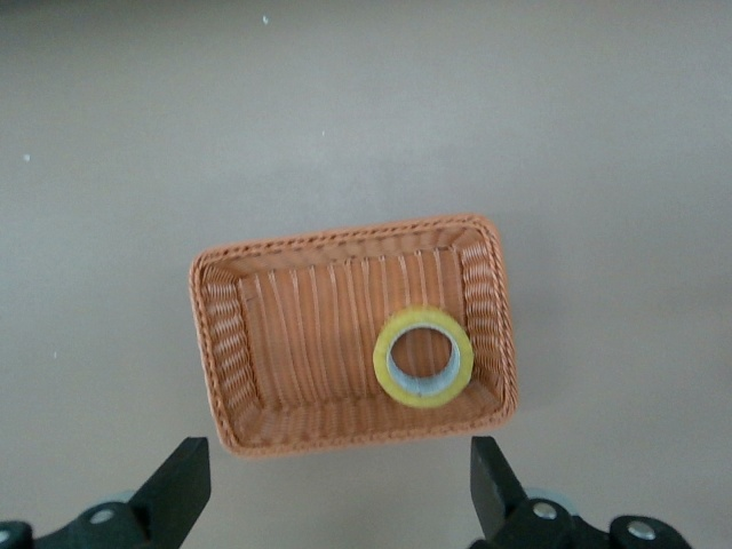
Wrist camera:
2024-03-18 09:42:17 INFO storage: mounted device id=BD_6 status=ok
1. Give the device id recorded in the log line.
BD_6
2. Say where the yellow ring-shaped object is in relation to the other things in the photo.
The yellow roll of tape is inside the woven basket.
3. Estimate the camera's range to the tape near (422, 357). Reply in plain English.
From the lens, the tape near (422, 357) is about 0.55 m away.
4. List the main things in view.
Woven basket, roll of tape, two black gripper fingers
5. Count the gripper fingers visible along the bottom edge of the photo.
There are two gripper fingers.
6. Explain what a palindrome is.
A palindrome is a word or phrase that reads the same forwards and backwards, such as "level".
